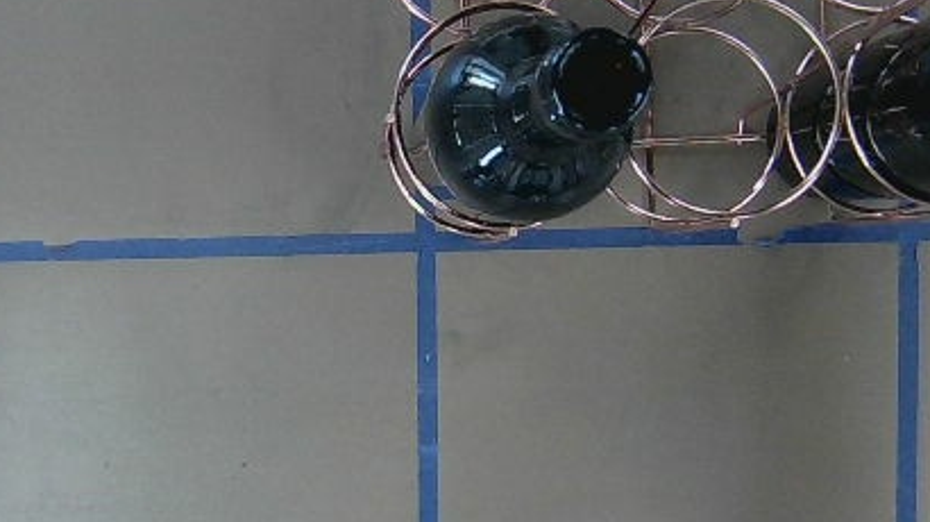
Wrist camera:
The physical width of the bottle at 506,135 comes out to 69 mm.
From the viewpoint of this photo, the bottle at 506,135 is 335 mm away.
